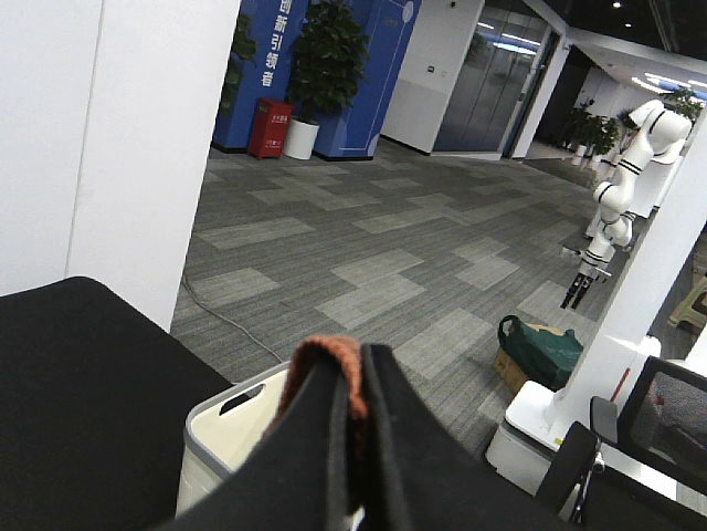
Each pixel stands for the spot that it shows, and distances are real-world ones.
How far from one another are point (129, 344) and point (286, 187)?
141.34 inches

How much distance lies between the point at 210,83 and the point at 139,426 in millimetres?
862

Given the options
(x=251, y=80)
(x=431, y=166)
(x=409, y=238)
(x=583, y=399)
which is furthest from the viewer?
(x=431, y=166)

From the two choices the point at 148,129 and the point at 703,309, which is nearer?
the point at 148,129

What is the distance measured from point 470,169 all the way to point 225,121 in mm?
3562

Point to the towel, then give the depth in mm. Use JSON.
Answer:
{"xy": [351, 367], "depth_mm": 103}

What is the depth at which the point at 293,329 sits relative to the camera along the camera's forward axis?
8.649ft

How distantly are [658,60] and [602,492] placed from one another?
20.481 feet

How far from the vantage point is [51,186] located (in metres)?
1.122

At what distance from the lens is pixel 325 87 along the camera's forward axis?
17.719ft

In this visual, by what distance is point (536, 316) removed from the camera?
357.8cm

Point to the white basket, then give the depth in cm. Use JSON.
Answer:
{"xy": [221, 433], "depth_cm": 71.4}

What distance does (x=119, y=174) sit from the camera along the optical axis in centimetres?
126.0

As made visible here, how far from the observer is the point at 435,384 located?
2.544m

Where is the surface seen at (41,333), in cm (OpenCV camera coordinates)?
(-58.5, 17.4, 103.9)

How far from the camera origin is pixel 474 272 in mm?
4005

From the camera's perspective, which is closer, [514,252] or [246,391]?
[246,391]

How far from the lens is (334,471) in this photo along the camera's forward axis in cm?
7.2

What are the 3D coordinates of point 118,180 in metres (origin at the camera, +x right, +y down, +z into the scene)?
(-0.537, -0.139, 1.266)
